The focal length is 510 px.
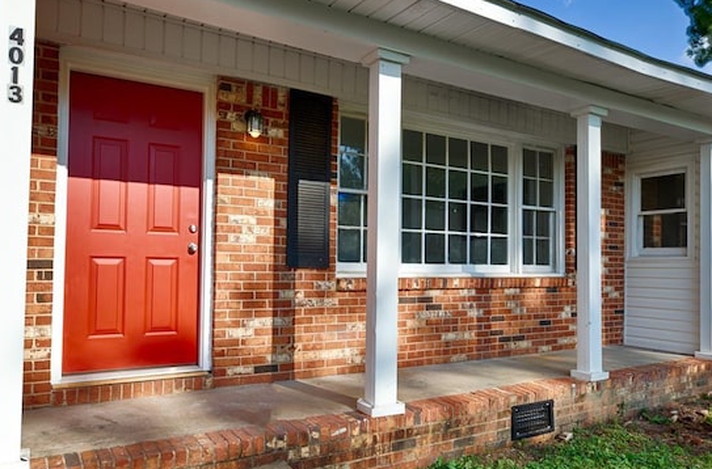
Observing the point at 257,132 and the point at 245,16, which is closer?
the point at 245,16

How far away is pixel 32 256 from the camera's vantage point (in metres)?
2.99

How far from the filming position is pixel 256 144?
3776mm

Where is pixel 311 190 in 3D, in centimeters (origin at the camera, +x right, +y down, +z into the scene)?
(-35, -34, 397)

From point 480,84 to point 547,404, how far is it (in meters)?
2.37

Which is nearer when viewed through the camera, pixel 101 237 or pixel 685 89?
pixel 101 237

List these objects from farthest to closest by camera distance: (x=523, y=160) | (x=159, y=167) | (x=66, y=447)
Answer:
1. (x=523, y=160)
2. (x=159, y=167)
3. (x=66, y=447)

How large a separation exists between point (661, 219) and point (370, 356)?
4.49 meters

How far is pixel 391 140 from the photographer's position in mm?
3128

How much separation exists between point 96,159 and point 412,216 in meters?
2.62

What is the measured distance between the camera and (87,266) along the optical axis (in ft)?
10.6

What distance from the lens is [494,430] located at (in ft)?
11.3

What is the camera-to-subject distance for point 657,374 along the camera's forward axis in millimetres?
4543

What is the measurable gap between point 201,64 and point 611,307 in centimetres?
509

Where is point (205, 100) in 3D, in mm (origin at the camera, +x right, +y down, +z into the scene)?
(-1074, -955, 3643)

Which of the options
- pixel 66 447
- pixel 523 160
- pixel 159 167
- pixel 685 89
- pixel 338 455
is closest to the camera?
pixel 66 447

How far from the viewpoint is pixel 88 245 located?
324cm

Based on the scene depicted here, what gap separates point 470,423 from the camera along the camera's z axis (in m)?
3.32

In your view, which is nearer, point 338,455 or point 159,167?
point 338,455

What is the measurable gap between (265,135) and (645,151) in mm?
4516

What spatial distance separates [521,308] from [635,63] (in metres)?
2.42

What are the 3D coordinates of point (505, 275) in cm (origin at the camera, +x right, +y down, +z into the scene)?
(151, 42, 519)

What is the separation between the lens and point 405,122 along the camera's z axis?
4.64 metres
